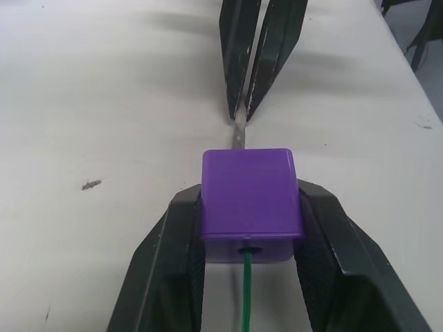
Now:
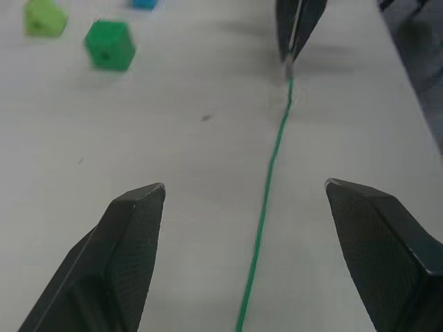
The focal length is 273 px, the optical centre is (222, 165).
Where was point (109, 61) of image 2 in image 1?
out of view
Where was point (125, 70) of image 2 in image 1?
out of view
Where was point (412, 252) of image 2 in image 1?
on the gripper
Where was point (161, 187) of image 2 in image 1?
on the gripper
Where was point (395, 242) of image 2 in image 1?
on the gripper
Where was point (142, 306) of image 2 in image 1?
on the gripper
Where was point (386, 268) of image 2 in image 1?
on the gripper
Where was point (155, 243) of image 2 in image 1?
on the gripper
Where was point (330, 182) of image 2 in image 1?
on the gripper
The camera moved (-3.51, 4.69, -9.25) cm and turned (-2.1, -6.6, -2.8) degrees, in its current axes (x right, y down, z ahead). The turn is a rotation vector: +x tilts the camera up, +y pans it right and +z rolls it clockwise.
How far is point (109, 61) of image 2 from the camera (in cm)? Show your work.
Same point in image 1: out of view, so can't triangulate
Estimated depth ≈ 23.0 cm
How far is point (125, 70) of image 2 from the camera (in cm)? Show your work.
Same point in image 1: out of view, so can't triangulate
Estimated depth ≈ 25.0 cm
